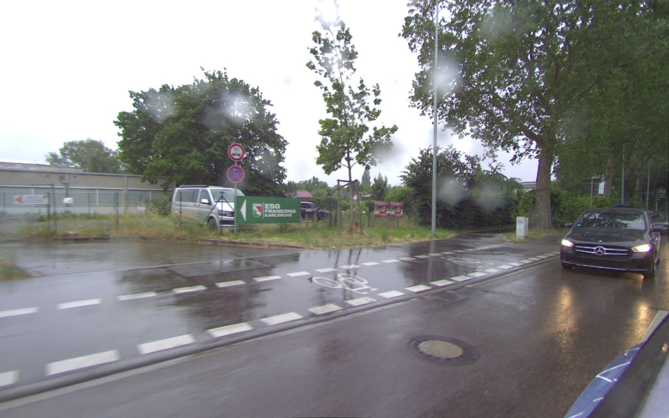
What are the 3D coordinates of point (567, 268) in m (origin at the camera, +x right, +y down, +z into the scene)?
(5.84, 1.51, 8.50)

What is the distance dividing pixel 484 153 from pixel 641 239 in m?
14.7

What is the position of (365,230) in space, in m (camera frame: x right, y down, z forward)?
(1.45, 0.99, 14.19)

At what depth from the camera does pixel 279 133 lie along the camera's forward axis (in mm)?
40803

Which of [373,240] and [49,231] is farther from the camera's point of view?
[49,231]

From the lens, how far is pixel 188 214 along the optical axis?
41.8 feet

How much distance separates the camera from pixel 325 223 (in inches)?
609

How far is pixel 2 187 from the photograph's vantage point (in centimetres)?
2930

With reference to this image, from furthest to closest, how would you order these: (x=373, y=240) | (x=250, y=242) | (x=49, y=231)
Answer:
1. (x=49, y=231)
2. (x=373, y=240)
3. (x=250, y=242)

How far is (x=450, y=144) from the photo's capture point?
2109cm

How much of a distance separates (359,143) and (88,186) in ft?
105

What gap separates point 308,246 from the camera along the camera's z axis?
10288 mm

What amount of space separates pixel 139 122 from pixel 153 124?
277 cm

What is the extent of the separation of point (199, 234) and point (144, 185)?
28824 millimetres

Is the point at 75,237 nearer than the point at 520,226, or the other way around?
the point at 75,237

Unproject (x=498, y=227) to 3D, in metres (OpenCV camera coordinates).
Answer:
(12.24, 1.55, 25.13)

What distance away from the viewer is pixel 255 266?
12.8 metres

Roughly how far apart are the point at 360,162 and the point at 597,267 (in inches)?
301

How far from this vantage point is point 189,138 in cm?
3405

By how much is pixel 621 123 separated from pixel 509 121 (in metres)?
16.4

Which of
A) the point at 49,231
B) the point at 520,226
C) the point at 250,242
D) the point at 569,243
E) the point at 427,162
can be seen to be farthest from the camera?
the point at 427,162

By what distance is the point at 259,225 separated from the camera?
43.1 feet

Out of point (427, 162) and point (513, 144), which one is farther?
point (427, 162)
